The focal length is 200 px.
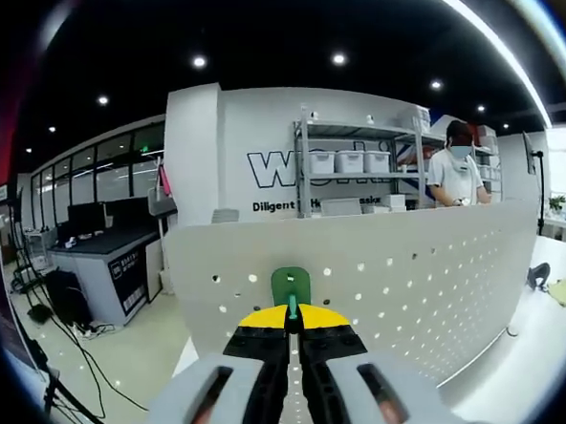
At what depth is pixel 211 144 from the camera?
216.2 centimetres

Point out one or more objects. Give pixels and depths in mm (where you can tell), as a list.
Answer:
- person (452, 174)
- green hook (292, 287): 120 mm
- white perforated mounting plate (389, 273): 138 mm

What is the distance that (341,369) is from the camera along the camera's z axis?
48mm

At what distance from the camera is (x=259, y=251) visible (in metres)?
0.13

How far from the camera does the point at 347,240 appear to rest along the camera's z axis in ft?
0.43

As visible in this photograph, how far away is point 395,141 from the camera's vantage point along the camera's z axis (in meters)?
2.56

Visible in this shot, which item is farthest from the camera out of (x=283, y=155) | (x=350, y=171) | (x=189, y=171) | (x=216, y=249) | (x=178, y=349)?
(x=283, y=155)

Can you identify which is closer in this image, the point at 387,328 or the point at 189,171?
the point at 387,328

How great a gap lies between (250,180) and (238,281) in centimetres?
244.5

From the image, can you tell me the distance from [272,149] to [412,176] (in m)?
1.80

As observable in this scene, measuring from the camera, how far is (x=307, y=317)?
8.8cm

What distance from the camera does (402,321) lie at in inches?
5.80

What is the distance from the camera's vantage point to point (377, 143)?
2590 mm

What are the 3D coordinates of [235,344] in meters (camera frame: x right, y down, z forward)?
(-0.020, 0.055, 0.069)

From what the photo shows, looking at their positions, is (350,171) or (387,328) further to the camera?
(350,171)

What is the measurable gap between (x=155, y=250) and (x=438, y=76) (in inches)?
184.26

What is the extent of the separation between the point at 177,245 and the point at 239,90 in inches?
112.88

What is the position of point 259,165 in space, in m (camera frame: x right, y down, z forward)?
(-0.297, -0.584, 2.496)
